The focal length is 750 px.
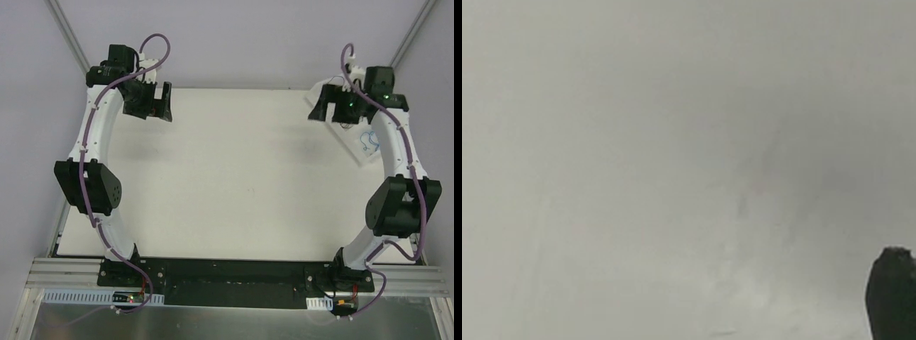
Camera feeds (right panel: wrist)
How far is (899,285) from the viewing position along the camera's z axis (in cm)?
13.1

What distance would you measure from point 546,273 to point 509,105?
0.328 feet

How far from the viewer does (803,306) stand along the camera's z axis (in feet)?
1.265

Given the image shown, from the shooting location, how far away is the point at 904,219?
1.222 feet

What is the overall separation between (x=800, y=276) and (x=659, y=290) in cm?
7.6

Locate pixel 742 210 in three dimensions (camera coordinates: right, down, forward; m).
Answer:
(0.028, 0.021, 0.395)

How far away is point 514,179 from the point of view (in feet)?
1.417

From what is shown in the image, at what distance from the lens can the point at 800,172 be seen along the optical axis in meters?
0.387

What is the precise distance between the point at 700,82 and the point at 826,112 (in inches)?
2.67

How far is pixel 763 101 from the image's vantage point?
1.287ft

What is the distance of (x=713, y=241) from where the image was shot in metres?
0.399

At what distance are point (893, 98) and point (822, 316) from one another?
4.53 inches

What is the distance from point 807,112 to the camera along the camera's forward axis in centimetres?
38.6

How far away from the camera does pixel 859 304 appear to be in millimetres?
378

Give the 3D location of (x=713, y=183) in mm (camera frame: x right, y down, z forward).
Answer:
(13, 7, 399)

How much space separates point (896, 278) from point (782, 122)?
26.0 centimetres

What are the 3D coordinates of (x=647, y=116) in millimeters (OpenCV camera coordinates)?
(-23, -29, 410)

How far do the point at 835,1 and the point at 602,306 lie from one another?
0.205 metres
